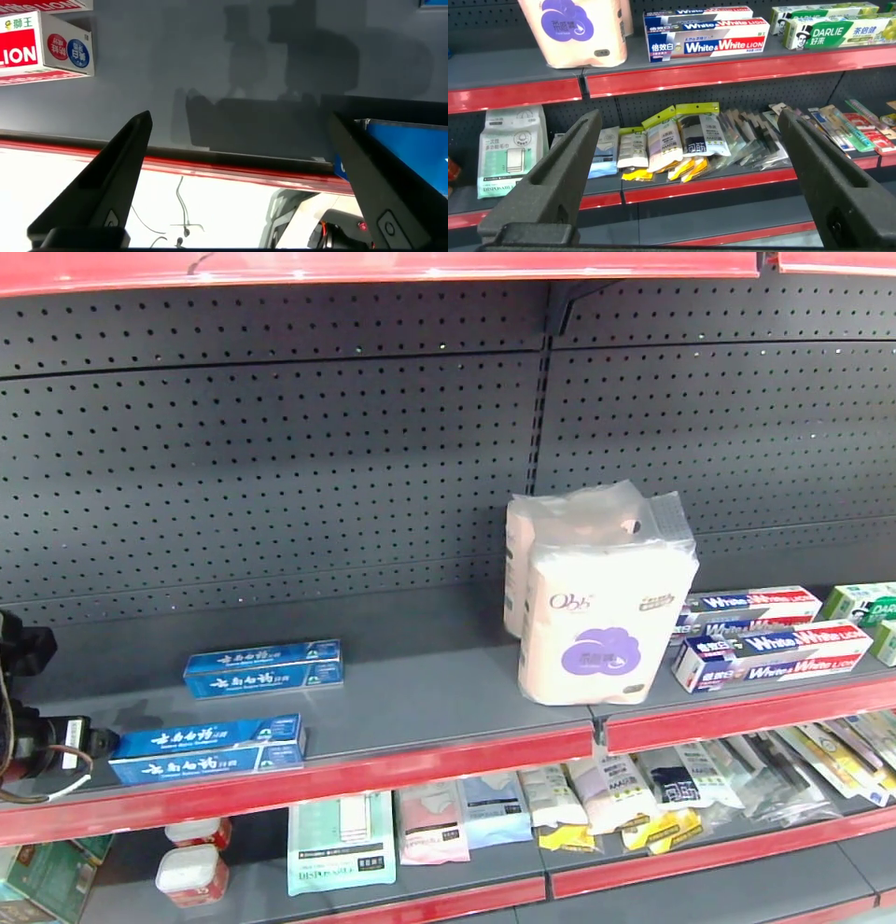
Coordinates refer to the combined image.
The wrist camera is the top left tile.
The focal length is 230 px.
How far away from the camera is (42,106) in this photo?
0.651 ft

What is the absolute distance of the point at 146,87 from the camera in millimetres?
178

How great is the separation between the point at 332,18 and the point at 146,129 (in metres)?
0.137

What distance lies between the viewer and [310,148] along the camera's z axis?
0.535ft

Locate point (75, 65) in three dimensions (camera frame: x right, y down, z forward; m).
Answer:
(-0.111, -0.048, 0.173)

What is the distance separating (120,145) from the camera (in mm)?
105

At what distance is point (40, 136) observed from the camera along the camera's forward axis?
20.3 centimetres

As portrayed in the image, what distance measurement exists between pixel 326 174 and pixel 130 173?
0.132 meters

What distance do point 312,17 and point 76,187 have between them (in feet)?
0.537

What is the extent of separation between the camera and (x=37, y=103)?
0.199m

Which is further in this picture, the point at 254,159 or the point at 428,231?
the point at 254,159

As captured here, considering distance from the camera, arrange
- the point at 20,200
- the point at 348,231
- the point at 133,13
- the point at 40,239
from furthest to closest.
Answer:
the point at 20,200 > the point at 348,231 > the point at 133,13 > the point at 40,239

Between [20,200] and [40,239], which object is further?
[20,200]

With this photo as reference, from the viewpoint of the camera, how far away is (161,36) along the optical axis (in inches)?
6.89

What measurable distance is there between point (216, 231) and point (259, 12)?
1.183m

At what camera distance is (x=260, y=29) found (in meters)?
0.160

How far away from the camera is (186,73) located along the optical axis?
0.562 feet

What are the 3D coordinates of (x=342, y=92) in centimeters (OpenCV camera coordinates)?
(8.0, -2.5, 15.3)

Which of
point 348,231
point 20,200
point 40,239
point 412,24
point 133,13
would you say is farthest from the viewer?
point 20,200

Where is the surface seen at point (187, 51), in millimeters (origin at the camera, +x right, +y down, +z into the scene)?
(-26, -57, 171)

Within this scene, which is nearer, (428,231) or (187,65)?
(428,231)

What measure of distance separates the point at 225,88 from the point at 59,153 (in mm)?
152

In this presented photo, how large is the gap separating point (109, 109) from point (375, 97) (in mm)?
195
